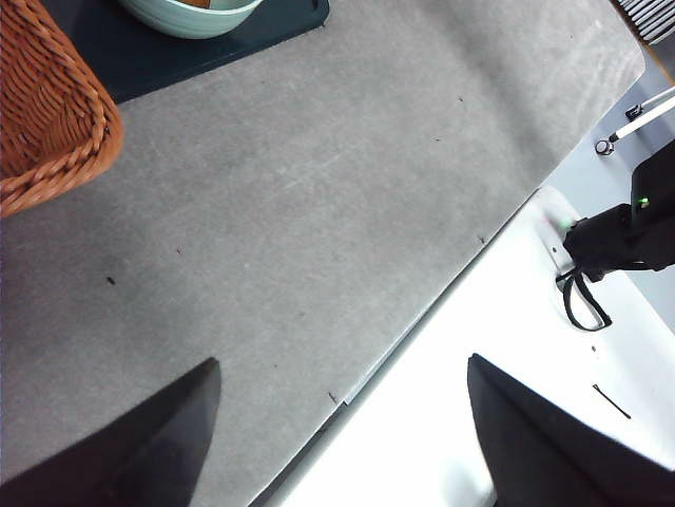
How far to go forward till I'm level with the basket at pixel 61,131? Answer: I'd say 159mm.
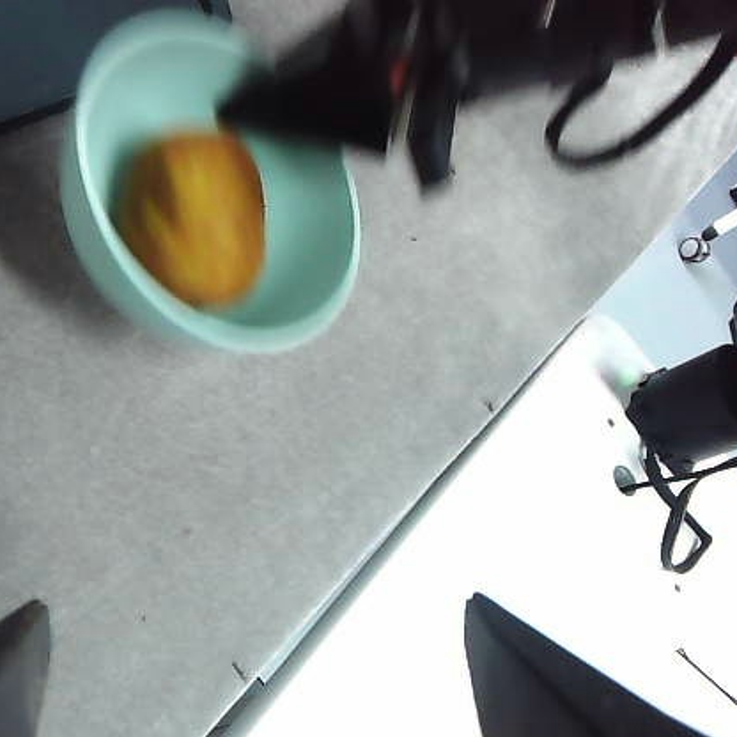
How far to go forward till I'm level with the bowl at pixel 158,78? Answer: I'd say 250mm.
